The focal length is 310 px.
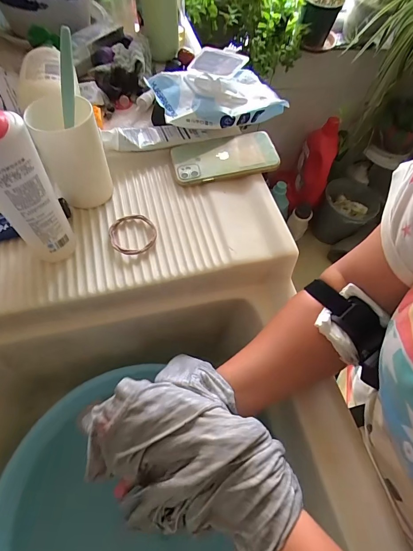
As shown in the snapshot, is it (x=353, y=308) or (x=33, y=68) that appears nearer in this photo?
(x=353, y=308)

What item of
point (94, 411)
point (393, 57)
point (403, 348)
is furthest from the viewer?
point (393, 57)

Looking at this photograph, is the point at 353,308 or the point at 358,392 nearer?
the point at 353,308

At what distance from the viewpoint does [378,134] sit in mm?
1356

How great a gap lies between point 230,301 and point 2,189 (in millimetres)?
285

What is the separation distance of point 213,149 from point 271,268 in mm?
215

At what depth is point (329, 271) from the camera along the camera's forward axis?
34.6 centimetres

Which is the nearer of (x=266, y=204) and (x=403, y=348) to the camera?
(x=403, y=348)

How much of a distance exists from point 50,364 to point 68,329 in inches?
3.83

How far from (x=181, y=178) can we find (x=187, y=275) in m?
0.150

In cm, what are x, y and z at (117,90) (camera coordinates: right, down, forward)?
(-13.9, -28.8, 49.0)

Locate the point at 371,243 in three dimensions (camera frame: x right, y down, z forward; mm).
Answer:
(167, -32, 316)

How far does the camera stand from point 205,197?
1.406ft

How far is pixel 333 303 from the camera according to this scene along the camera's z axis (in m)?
0.324

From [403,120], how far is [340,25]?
0.464 m

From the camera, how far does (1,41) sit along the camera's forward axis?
1.849 ft

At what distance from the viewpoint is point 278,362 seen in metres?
0.319

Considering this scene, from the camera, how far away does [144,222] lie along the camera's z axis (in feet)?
1.320

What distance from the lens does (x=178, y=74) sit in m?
0.480

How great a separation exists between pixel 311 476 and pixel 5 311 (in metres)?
0.391

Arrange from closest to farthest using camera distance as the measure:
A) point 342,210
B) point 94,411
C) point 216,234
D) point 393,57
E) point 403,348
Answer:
point 403,348 → point 94,411 → point 216,234 → point 393,57 → point 342,210

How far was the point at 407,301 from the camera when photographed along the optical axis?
0.264m

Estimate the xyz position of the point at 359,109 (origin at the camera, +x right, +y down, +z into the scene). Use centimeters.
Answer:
(73.1, -79.0, 149.7)
